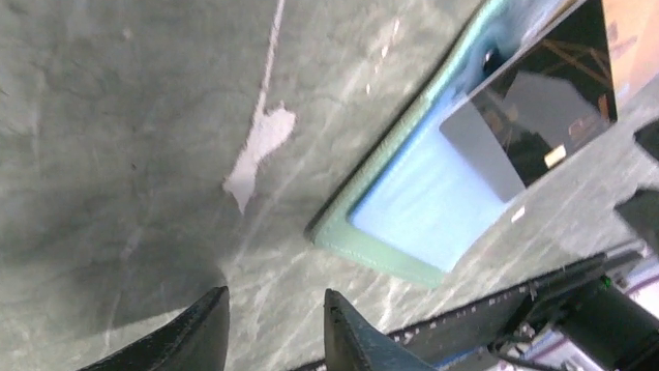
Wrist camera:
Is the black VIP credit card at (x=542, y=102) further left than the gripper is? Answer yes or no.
No

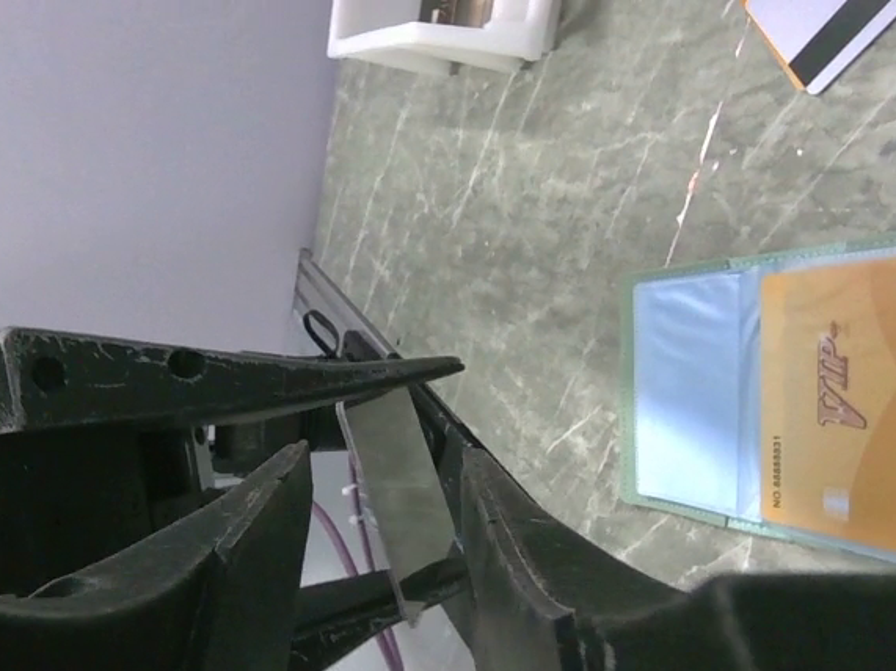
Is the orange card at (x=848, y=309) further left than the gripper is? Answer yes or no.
No

